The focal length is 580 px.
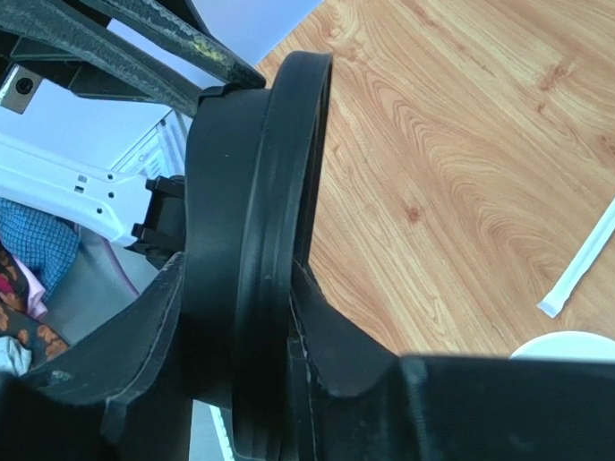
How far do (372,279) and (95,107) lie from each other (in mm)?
504

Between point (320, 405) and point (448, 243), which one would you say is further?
point (448, 243)

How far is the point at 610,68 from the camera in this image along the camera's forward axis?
1.642 ft

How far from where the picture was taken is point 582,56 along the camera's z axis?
0.519 meters

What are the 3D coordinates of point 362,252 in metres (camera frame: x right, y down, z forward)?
(0.051, 0.021, 0.575)

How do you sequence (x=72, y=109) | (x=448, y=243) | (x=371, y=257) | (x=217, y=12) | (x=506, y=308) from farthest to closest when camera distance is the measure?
(x=72, y=109) > (x=217, y=12) > (x=371, y=257) > (x=448, y=243) > (x=506, y=308)

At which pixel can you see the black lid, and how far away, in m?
[267, 242], 0.103 m

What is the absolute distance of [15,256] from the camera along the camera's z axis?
0.839 meters

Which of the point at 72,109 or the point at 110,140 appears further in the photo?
the point at 110,140

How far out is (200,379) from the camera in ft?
0.364

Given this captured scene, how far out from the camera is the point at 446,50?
1.981 ft

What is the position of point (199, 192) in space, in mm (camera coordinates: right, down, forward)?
(-21, -7, 110)

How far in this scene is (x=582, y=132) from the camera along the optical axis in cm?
49.5

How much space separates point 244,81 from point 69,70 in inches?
2.94

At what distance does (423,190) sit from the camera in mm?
560

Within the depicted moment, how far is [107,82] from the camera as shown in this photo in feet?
0.550

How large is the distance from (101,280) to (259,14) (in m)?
0.433

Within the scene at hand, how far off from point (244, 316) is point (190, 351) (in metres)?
0.014
